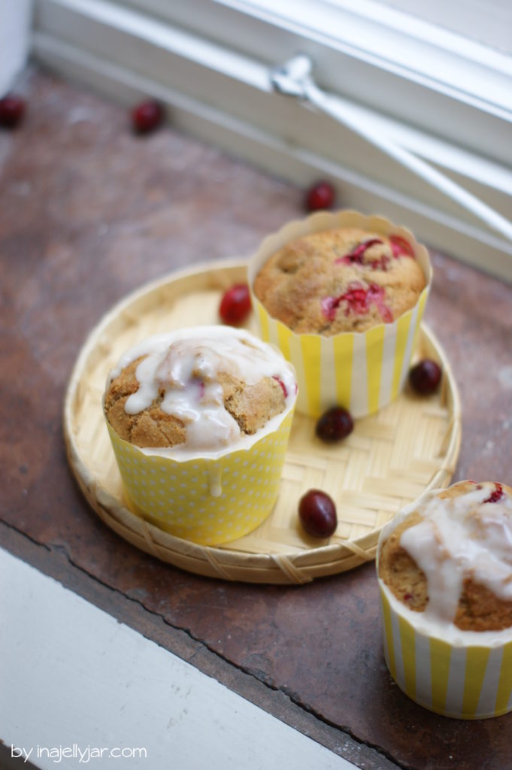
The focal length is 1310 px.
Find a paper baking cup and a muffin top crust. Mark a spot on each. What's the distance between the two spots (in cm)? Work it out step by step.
Paper baking cup: pixel (345, 353), depth ~ 54.8 cm
Muffin top crust: pixel (198, 390), depth ~ 50.7 cm
Gap across the image ~ 6.1 cm
Depth gap = 54.8 - 50.7 = 4.1 cm
Straight-line distance = sqrt(gap across the image**2 + depth gap**2) = sqrt(6.1**2 + 4.1**2) = 7.3 cm
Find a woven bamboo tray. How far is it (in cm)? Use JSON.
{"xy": [310, 462], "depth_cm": 56.8}
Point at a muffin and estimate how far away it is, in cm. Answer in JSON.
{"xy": [201, 429], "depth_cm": 49.8}
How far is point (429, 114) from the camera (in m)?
0.656
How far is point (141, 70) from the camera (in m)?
0.746
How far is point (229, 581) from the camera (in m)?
0.534
